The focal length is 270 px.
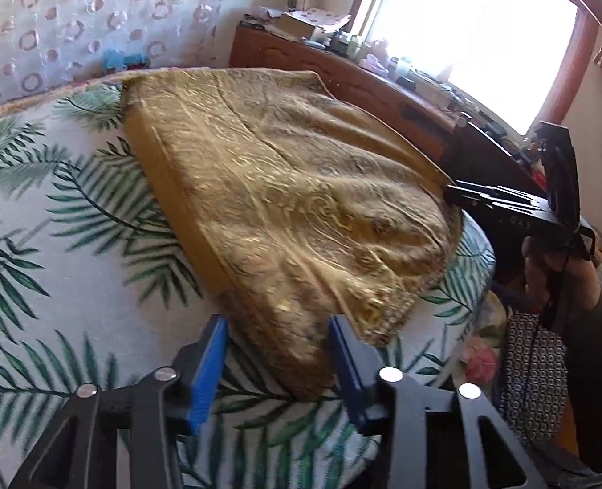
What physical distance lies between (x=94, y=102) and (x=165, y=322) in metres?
0.29

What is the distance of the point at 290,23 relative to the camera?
1388 millimetres

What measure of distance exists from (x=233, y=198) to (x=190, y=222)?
29 mm

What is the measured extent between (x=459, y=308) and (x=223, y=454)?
0.19 meters

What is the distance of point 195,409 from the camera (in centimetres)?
6.3

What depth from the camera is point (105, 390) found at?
0.08m

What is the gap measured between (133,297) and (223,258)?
0.05 metres

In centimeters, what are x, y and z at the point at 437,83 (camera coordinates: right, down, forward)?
(81.3, -94.3, 126.3)

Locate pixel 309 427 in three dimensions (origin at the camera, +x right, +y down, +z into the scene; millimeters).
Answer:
(6, 83, 105)

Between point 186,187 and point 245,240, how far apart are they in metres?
0.05

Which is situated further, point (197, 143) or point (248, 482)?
point (197, 143)

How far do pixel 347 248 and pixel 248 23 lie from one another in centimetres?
223.2

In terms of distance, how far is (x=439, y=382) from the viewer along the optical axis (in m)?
0.14

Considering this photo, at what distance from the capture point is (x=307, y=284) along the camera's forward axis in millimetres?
128

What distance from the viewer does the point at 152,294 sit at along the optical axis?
4.78 inches

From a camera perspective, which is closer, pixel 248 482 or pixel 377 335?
pixel 248 482

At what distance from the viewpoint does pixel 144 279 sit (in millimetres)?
125

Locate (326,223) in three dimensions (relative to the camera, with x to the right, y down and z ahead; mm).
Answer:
(16, -13, 171)

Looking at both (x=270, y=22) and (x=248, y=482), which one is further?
(x=270, y=22)

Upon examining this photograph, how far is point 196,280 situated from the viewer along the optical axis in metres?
0.14

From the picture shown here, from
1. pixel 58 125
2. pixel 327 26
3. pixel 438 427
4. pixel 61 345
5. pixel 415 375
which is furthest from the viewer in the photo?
pixel 327 26

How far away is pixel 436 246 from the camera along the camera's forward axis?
7.60 inches

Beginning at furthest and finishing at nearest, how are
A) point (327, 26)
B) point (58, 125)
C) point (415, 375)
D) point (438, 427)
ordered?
point (327, 26)
point (58, 125)
point (415, 375)
point (438, 427)
